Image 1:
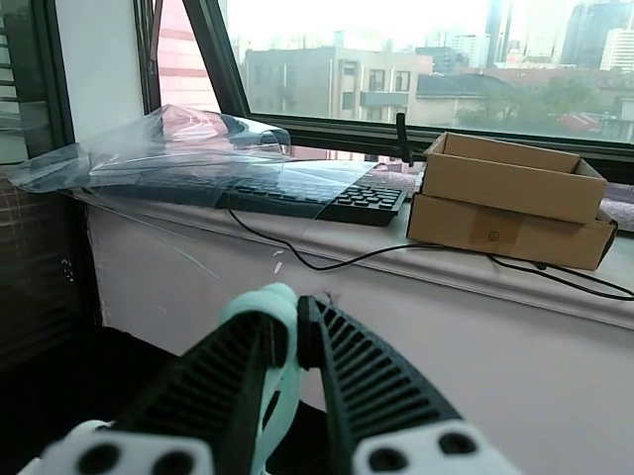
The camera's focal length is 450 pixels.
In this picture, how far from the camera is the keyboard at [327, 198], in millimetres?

600 millimetres

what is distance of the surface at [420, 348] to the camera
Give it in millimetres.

546 millimetres

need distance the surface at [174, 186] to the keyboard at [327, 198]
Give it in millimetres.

239 millimetres

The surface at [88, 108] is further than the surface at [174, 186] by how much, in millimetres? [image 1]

174 millimetres

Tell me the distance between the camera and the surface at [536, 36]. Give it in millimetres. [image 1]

759 millimetres

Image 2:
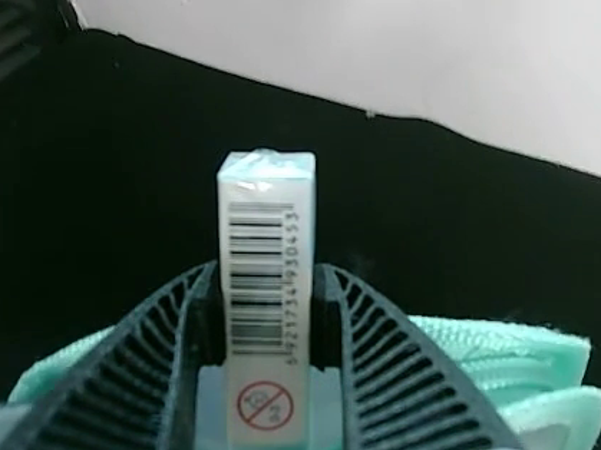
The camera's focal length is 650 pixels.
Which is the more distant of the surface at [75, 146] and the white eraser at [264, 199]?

The surface at [75, 146]

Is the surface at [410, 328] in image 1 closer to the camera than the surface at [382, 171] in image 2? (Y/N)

N

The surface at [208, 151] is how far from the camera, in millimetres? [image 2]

520 millimetres

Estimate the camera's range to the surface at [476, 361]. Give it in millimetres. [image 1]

520 millimetres

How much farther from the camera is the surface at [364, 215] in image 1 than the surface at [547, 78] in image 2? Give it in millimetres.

153 millimetres

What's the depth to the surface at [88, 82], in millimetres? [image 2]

620 millimetres

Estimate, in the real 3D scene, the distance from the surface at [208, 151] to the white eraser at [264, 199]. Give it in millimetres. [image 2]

411 millimetres

